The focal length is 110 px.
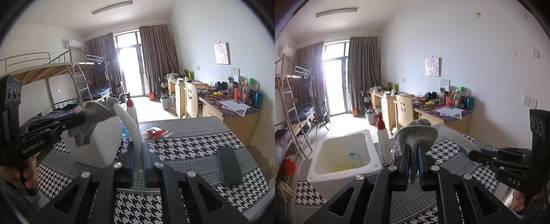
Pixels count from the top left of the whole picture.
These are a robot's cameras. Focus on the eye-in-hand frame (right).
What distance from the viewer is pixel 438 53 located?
1314 mm

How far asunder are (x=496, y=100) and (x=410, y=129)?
1183 millimetres

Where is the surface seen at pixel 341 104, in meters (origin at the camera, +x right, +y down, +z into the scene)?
(-2.476, -0.542, 3.022)

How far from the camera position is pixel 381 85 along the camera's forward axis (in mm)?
3463

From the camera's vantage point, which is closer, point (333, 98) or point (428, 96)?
point (428, 96)

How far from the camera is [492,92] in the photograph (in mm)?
881

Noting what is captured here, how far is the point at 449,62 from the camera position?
123.4 centimetres

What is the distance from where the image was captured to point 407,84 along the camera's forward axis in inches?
84.59

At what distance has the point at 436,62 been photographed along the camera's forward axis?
1384 millimetres

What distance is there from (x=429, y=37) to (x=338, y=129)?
2.739 meters

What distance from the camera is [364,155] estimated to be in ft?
0.951

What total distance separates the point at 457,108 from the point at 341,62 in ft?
12.210

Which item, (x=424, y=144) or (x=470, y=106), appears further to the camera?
(x=470, y=106)

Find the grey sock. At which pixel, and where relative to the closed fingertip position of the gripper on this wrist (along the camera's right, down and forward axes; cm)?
[417,136], offset (0.5, -1.5, -0.3)

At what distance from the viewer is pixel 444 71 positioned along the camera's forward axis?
52.81 inches

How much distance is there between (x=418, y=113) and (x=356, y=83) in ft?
9.479

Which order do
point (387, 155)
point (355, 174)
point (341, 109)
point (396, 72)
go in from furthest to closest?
1. point (341, 109)
2. point (396, 72)
3. point (387, 155)
4. point (355, 174)

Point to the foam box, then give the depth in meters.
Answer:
[344, 155], 0.263 meters

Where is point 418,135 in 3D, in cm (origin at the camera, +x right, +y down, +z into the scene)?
(0.6, 1.8, 13.0)
